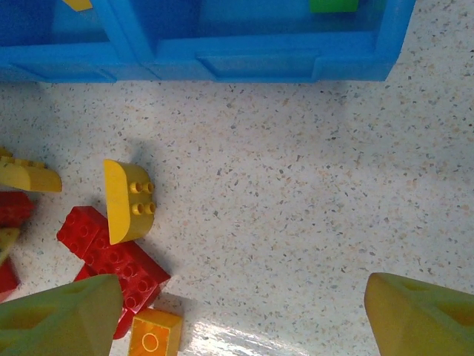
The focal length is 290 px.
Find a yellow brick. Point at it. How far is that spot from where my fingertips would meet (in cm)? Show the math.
Where the fingertips would meet: at (242, 288), depth ≈ 9.3 cm
Yellow brick: at (129, 187), depth ≈ 21.1 cm
Ahead = object depth - fingertip depth = 21.1 - 9.3 = 11.8 cm
Right of the fingertips ≈ -8.1 cm
Down from the fingertips ≈ -3.0 cm
Total distance = √(ahead² + right² + down²) = √(11.8² + (-8.1)² + (-3.0)²) = 14.6 cm
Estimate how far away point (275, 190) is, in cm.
21.3
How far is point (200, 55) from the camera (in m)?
0.17
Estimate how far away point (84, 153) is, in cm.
26.0
